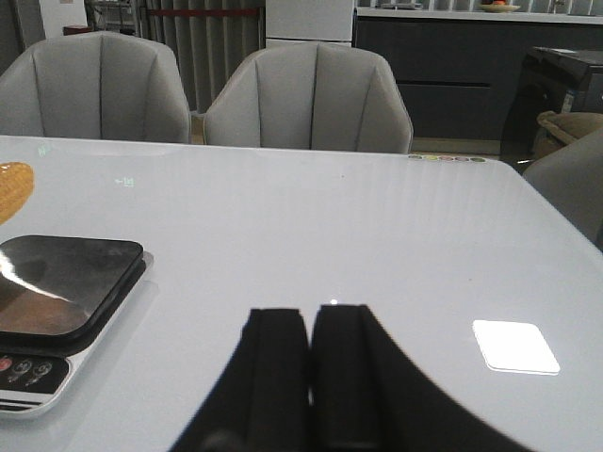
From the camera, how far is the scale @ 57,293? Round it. 0.38 m
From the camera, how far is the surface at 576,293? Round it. 0.47 m
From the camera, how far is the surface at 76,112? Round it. 1.16 m
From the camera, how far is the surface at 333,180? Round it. 0.74 m
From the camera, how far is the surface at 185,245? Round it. 0.53 m
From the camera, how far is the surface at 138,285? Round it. 0.44 m
